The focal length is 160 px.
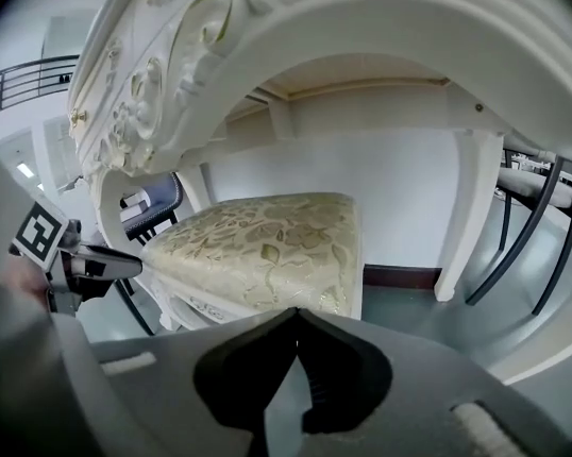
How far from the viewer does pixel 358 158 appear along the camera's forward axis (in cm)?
38.3

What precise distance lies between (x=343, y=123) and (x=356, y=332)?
17.26 inches

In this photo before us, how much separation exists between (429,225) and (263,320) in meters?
0.526

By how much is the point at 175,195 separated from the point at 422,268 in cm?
97.3

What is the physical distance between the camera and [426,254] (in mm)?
413

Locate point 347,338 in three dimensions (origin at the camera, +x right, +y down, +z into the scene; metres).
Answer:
(0.028, 0.053, 0.064)

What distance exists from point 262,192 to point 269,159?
0.404 ft

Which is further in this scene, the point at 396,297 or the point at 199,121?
the point at 396,297

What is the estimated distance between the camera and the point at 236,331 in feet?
0.244

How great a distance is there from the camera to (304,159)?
1.464 ft

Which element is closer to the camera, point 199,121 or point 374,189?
point 199,121

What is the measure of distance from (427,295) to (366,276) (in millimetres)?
245

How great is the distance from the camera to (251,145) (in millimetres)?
478

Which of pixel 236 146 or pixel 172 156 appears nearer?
pixel 172 156

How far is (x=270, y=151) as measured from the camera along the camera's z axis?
473mm

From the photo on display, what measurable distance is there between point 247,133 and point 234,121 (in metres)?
0.060

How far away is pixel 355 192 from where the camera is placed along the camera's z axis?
1.418 feet

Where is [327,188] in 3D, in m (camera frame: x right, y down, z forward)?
(0.125, -0.120, 0.462)

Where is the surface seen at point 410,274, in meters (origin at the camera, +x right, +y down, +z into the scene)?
(0.438, 0.163, 0.460)

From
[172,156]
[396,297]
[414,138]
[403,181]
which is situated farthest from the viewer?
[396,297]

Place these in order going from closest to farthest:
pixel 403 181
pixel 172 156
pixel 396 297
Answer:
pixel 172 156 → pixel 403 181 → pixel 396 297

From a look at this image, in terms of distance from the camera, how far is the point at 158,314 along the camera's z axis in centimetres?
58.2

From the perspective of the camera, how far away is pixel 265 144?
1.509 ft
